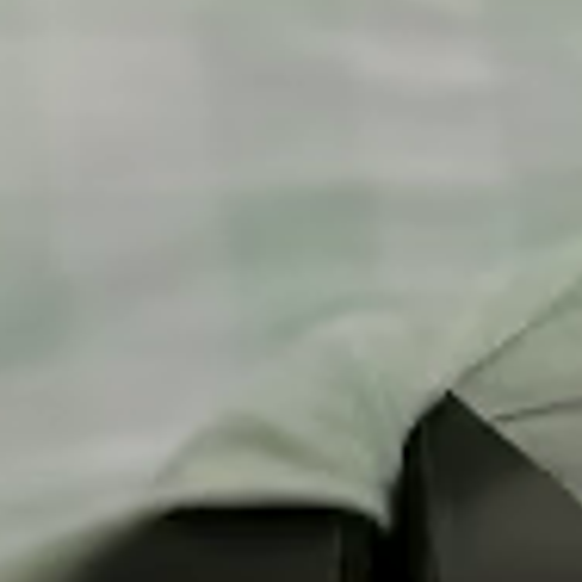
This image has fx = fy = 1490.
The camera sees the spot at pixel [380, 52] at a depth of 365 millimeters.
The estimated depth of the spot at pixel [120, 170] from the camera is 338 millimeters.
Looking through the camera, the spot at pixel [343, 256] is about 349 millimeters away.
Seen from the camera, the spot at pixel [256, 368] lies at a depth of 338 millimeters.
The distance of the spot at pixel [331, 139] from the spot at pixel [380, 52] is about 28 millimeters.
The spot at pixel [424, 89] and the spot at pixel [343, 256] sit about 50 millimeters from each other.
